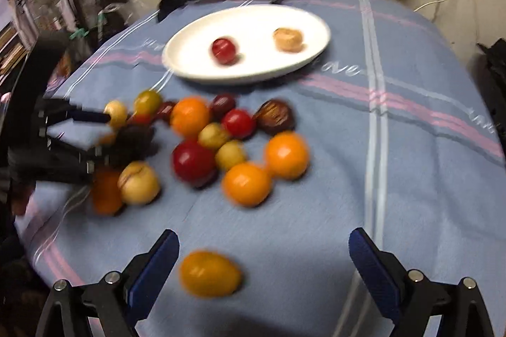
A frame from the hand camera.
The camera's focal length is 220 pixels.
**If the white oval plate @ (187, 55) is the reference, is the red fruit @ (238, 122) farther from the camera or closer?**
closer

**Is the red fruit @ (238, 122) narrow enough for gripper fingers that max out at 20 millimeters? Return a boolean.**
false

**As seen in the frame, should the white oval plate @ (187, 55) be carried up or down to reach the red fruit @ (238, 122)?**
down

